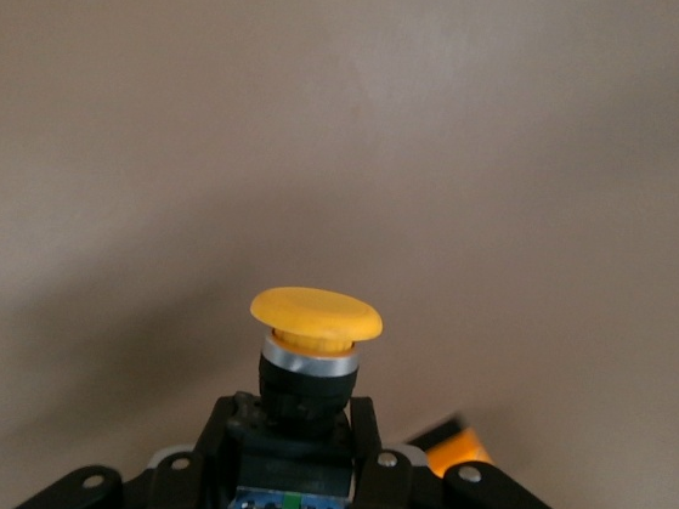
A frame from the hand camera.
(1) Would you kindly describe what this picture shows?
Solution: A yellow-topped push button on a black base sits among black gripper parts, in front of a plain, softly shadowed beige-grey surface, with a bit of an orange and black object to the lower right.
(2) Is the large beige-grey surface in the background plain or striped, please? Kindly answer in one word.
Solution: Plain
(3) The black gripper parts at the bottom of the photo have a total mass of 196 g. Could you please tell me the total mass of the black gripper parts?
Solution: 196 g
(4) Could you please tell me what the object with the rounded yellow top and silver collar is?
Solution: It is a mushroom-style push button.
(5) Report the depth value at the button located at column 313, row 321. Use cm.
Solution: 13.5 cm
